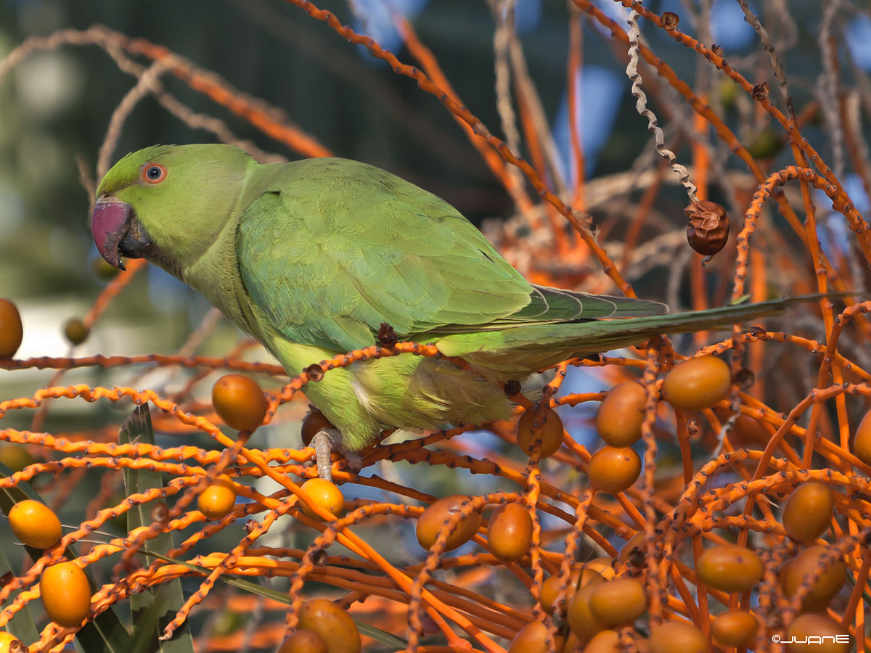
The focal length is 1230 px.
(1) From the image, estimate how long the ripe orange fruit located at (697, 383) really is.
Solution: approx. 24 mm
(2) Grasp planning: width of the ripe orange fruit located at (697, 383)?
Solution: approx. 17 mm
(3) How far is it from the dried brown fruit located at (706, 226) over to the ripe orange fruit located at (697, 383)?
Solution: approx. 65 mm
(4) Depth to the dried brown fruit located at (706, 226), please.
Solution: approx. 446 mm
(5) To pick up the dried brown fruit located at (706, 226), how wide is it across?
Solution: approx. 15 mm
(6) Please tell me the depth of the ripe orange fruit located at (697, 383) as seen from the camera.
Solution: approx. 414 mm
